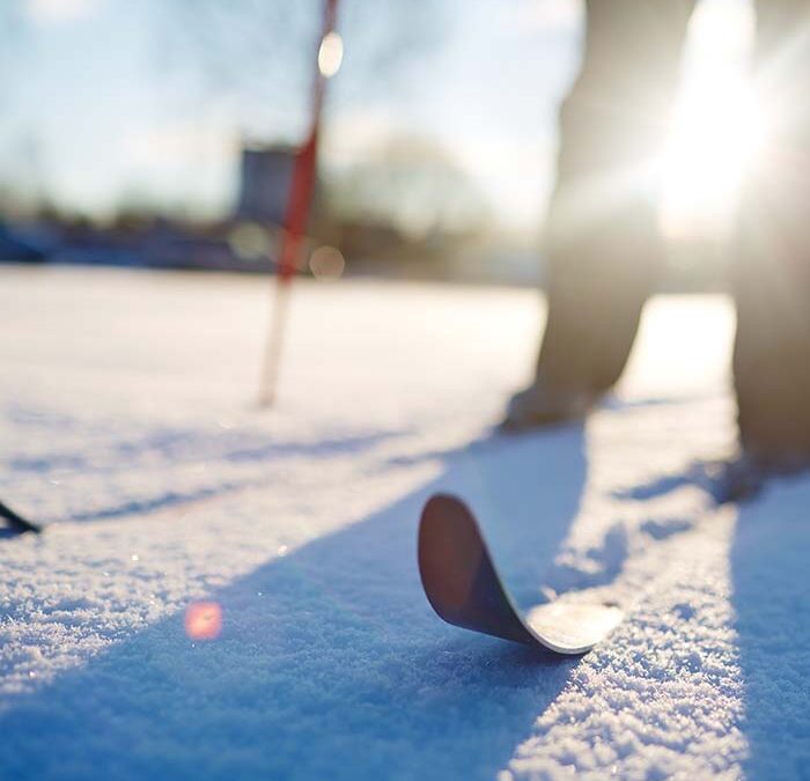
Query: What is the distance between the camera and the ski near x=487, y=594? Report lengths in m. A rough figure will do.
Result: 0.59
